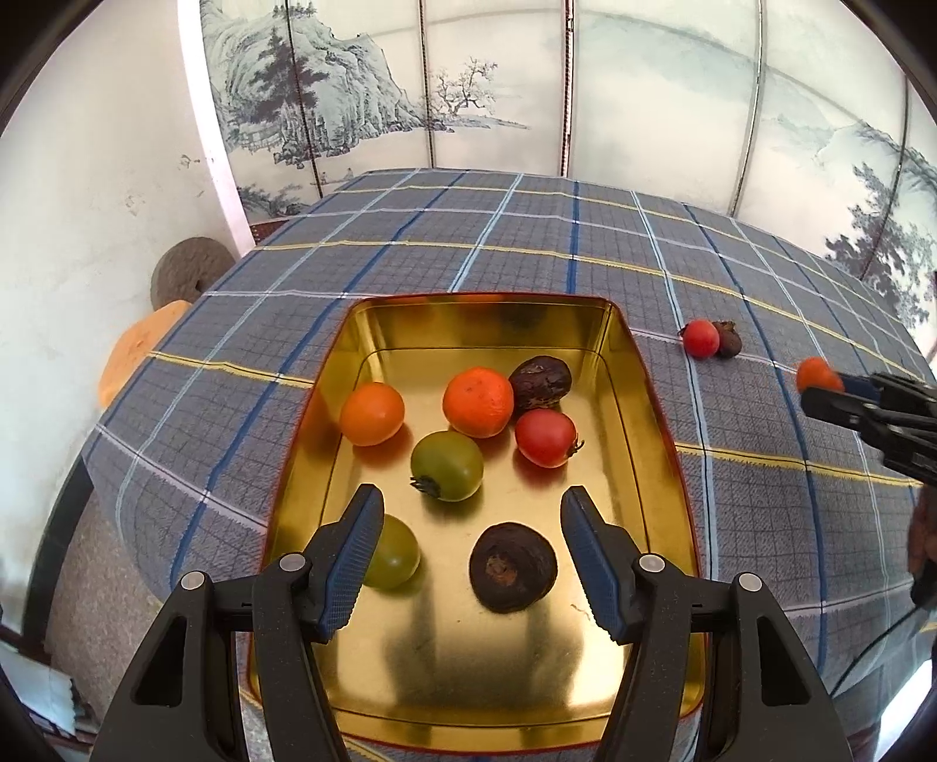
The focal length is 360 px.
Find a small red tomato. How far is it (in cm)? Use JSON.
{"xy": [544, 435], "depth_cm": 18.0}
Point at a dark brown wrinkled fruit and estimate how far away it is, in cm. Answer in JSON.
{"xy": [512, 564], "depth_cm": 13.8}
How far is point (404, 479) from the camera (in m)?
0.194
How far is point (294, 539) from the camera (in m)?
0.146
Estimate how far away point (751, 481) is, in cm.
17.6
